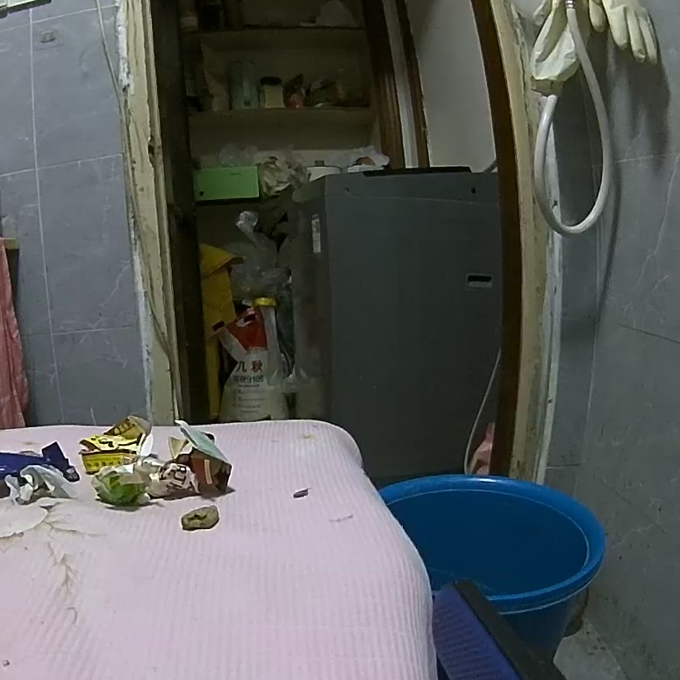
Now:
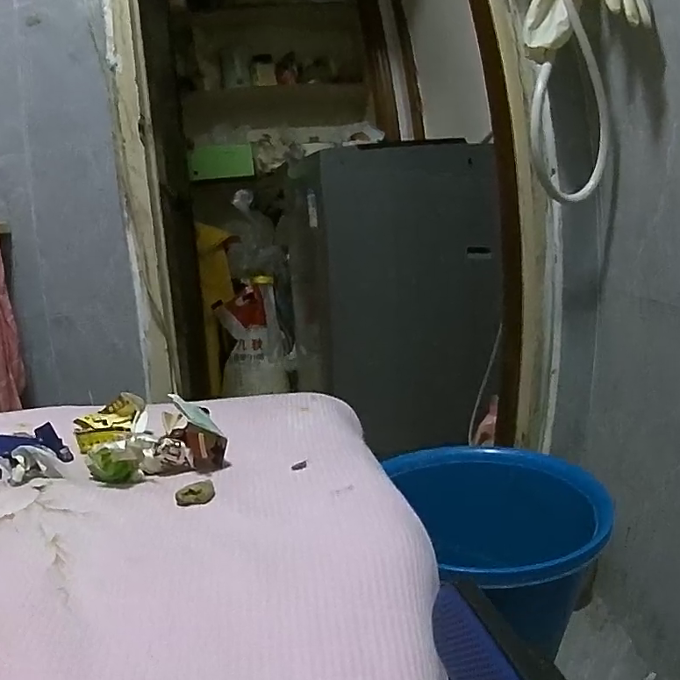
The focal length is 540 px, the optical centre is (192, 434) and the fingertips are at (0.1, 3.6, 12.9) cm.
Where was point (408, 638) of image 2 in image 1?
[403, 656]
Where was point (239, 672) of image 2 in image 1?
out of view
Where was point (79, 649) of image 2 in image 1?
[84, 664]
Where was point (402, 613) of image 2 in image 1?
[397, 632]
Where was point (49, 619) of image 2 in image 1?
[55, 632]
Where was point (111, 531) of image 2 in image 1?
[118, 551]
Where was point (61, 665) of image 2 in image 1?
[66, 678]
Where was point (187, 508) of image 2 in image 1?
[192, 532]
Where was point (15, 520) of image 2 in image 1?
[24, 539]
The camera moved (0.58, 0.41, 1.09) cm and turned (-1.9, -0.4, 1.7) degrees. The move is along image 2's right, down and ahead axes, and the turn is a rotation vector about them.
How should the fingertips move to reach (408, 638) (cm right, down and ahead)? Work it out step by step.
Same point in image 1: (403, 656)
Lens distortion: too large to triangulate
Estimated depth ≈ 21.3 cm
Right of the camera ≈ 9.6 cm
Down from the camera ≈ 9.0 cm
From the fingertips = (right, down, depth) − fingertips = (9.6, 9.0, 21.3) − (0.1, 3.6, 12.9) = (9.5, 5.4, 8.4) cm
Would closing now pinch that exact spot? no
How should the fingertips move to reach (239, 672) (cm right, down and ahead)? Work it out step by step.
Same point in image 1: out of view, so can't triangulate
Estimated depth ≈ 20.5 cm
Right of the camera ≈ 1.9 cm
Down from the camera ≈ 9.7 cm
From the fingertips = (right, down, depth) − fingertips = (1.9, 9.7, 20.5) − (0.1, 3.6, 12.9) = (1.8, 6.1, 7.6) cm
Would closing now pinch that exact spot? no
